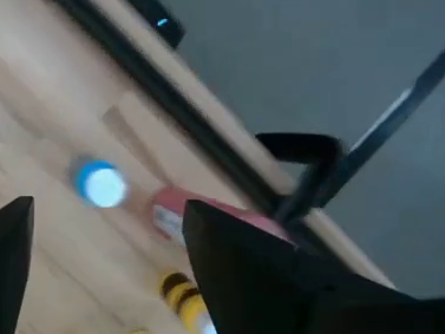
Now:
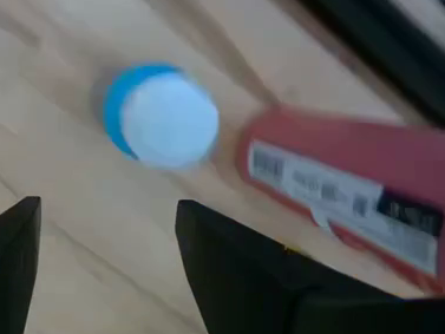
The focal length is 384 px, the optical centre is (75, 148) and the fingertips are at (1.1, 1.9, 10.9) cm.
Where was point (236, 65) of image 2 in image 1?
[150, 161]
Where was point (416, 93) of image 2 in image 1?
[246, 188]
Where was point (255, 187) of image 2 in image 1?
[156, 229]
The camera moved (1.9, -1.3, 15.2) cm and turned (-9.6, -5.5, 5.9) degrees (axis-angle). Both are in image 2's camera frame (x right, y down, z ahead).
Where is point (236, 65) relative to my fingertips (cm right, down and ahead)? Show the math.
In image 1: (150, 161)
Lens distortion: small
Corrected for the turn = (150, 161) rotated by (9.6, 5.5, -5.9) degrees = (188, 86)
Shift in x = 188 - 236 = -48 px
Pixels from centre = 188 - 75 = 113 px
Depth = (focal length * move right - pixels from centre * move ahead) / shift = (384 * 1.9 - 113 * 15.2) / (-48) = (729.6 - 1717.6) / (-48) = -988 / (-48) = 20.6 cm
Right of the camera = (x - centre x) * depth / focal length = (236 - 75) * 20.6 / 384 = 8.6 cm
Down from the camera = (y - centre y) * depth / focal length = (65 - 148) * 20.6 / 384 = -4.5 cm
Offset = (right, down, depth) - fingertips = (8.6, -4.5, 20.6) - (1.1, 1.9, 10.9) = (7.5, -6.4, 9.7) cm
Between the fingers? no
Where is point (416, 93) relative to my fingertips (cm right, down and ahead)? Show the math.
In image 1: (246, 188)
Lens distortion: small
Corrected for the turn = (246, 188) rotated by (9.6, 5.5, -5.9) degrees = (292, 103)
Shift in x = 292 - 416 = -124 px
Pixels from centre = 292 - 75 = 217 px
Depth = (focal length * move right - pixels from centre * move ahead) / shift = (384 * 1.9 - 217 * 15.2) / (-124) = (729.6 - 3298.4) / (-124) = -2568.8 / (-124) = 20.7 cm
Right of the camera ≈ 18.6 cm
Down from the camera ≈ -3.0 cm
Offset = (right, down, depth) - fingertips = (18.6, -3.0, 20.7) - (1.1, 1.9, 10.9) = (17.5, -4.9, 9.8) cm
Between the fingers? no
